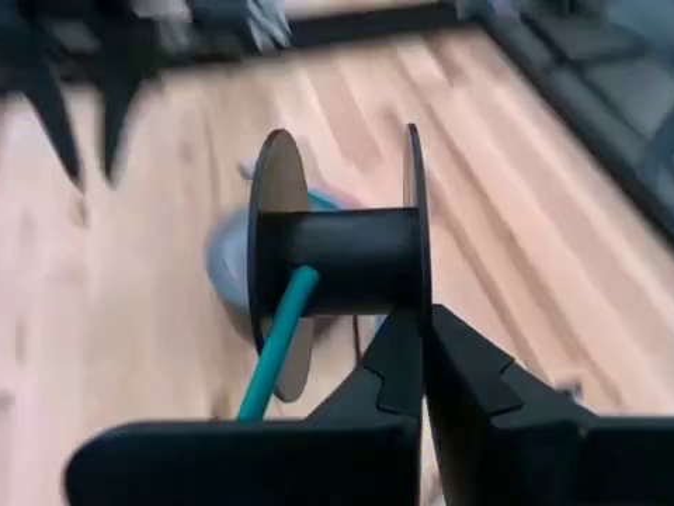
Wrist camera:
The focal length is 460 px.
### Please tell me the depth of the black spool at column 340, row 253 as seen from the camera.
About 4.5 inches.

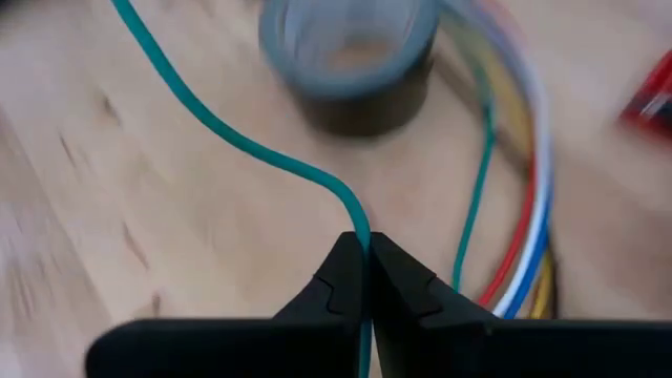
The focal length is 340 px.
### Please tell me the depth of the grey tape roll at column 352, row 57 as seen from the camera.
About 10.7 inches.

